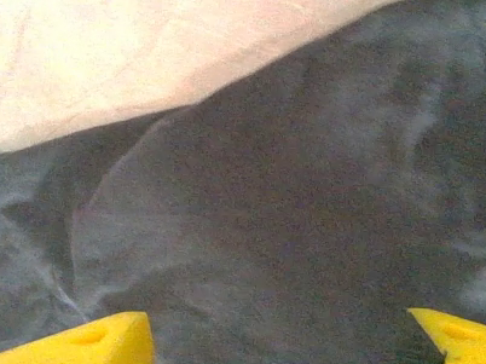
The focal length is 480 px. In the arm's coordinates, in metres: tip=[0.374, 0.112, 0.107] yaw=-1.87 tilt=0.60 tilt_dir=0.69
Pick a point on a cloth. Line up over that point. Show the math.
Cloth: at (444, 155)
Spot straight below the gripper: (399, 217)
Error right in the picture: about 0.014 m
Error up in the picture: about 0.024 m
Picture right, in the arm's axes = (cos(yaw), sin(yaw)) = (cos(-1.87), sin(-1.87)) = (-0.295, -0.956)
Picture up, in the arm's axes = (-sin(yaw), cos(yaw)) = (0.956, -0.295)
Move = error right * picture right + error up * picture up = 0.014 * (-0.295, -0.956) + 0.024 * (0.956, -0.295) = (0.019, -0.020) m
Goal = tip + move = (0.374, 0.112) + (0.019, -0.020) = (0.393, 0.092) m
Distance to move = sqrt(0.019^2 + (-0.020)^2) = 0.028 m
Lined up before the move (within 0.02 m)? 0.028 >= 0.02, so no
